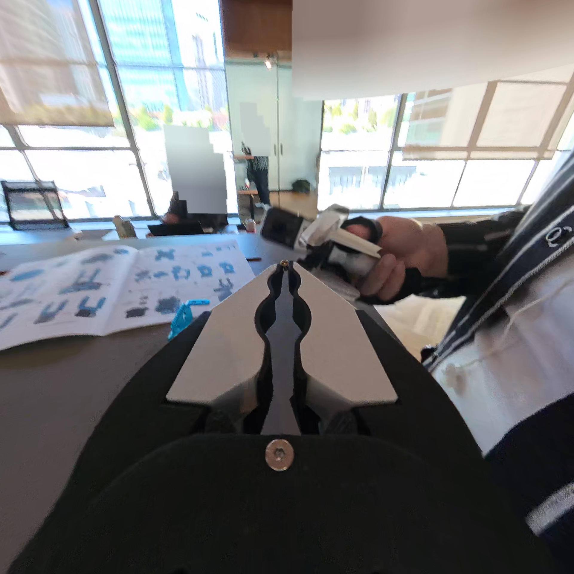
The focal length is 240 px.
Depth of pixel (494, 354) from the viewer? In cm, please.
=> 18.3 centimeters
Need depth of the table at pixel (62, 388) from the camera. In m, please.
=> 0.229 meters
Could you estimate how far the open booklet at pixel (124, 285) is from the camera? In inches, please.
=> 15.4 inches
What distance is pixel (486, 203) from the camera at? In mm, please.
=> 3979 millimeters
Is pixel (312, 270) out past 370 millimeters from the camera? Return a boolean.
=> False
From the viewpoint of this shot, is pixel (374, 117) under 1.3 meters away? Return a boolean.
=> False
